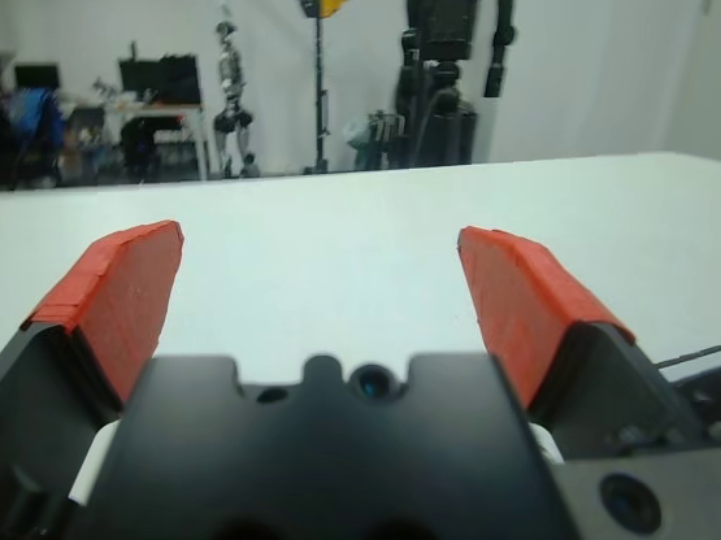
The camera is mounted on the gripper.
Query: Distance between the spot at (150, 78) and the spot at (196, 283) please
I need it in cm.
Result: Just about 335 cm.
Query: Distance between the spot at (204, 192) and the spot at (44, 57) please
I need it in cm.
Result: Just about 393 cm.
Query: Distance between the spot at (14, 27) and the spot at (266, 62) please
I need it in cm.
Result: Just about 227 cm.
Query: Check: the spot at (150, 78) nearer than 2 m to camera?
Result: nope
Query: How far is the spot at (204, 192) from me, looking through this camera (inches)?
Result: It's about 20 in away.
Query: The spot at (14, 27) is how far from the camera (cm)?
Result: Approximately 294 cm.
